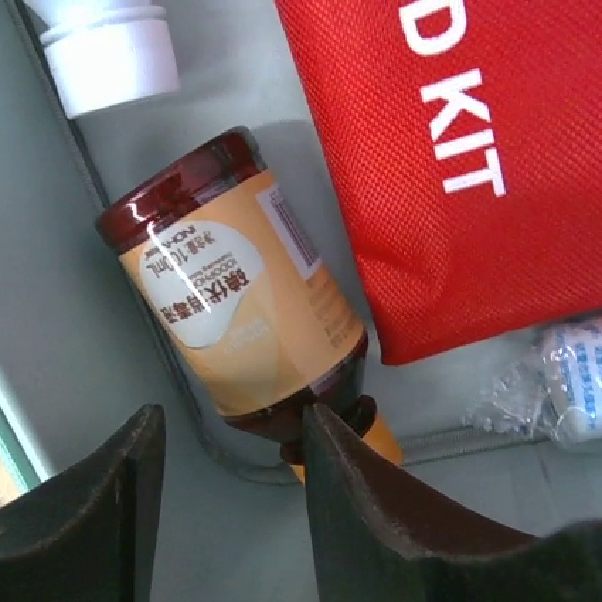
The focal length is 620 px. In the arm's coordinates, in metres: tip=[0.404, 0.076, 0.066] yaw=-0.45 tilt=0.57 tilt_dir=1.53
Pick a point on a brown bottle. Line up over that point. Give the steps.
Brown bottle: at (208, 241)
Going straight down, the gripper lands at: (236, 407)
Gap right in the picture ≈ -0.006 m
Gap up in the picture ≈ 0.040 m
Picture right, in the arm's axes = (cos(yaw), sin(yaw)) = (cos(-0.45), sin(-0.45)) = (0.900, -0.435)
Picture up, in the arm's axes = (-sin(yaw), cos(yaw)) = (0.435, 0.900)
Move = gap right × picture right + gap up × picture up = -0.006 × (0.900, -0.435) + 0.040 × (0.435, 0.900) = (0.012, 0.039) m
New position = tip + move = (0.404, 0.076) + (0.012, 0.039) = (0.416, 0.115) m
Distance to move = √(0.012² + 0.039²) = 0.041 m
Lined up before the move (within 0.02 m)? 0.041 ≥ 0.02, so no
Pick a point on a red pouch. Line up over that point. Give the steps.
Red pouch: at (575, 145)
Going straight down, the gripper lands at: (236, 407)
Gap right in the picture ≈ 0.069 m
Gap up in the picture ≈ 0.061 m
Picture right, in the arm's axes = (cos(yaw), sin(yaw)) = (cos(-0.45), sin(-0.45)) = (0.900, -0.435)
Picture up, in the arm's axes = (-sin(yaw), cos(yaw)) = (0.435, 0.900)
Move = gap right × picture right + gap up × picture up = 0.069 × (0.900, -0.435) + 0.061 × (0.435, 0.900) = (0.089, 0.025) m
New position = tip + move = (0.404, 0.076) + (0.089, 0.025) = (0.493, 0.101) m
Distance to move = √(0.089² + 0.025²) = 0.092 m
Lined up before the move (within 0.02 m)? 0.092 ≥ 0.02, so no
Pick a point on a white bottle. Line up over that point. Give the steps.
White bottle: at (109, 48)
Going straight down, the gripper lands at: (236, 407)
Gap right in the picture ≈ -0.029 m
Gap up in the picture ≈ 0.080 m
Picture right, in the arm's axes = (cos(yaw), sin(yaw)) = (cos(-0.45), sin(-0.45)) = (0.900, -0.435)
Picture up, in the arm's axes = (-sin(yaw), cos(yaw)) = (0.435, 0.900)
Move = gap right × picture right + gap up × picture up = -0.029 × (0.900, -0.435) + 0.080 × (0.435, 0.900) = (0.009, 0.085) m
New position = tip + move = (0.404, 0.076) + (0.009, 0.085) = (0.413, 0.161) m
Distance to move = √(0.009² + 0.085²) = 0.085 m
Lined up before the move (within 0.02 m)? 0.085 ≥ 0.02, so no
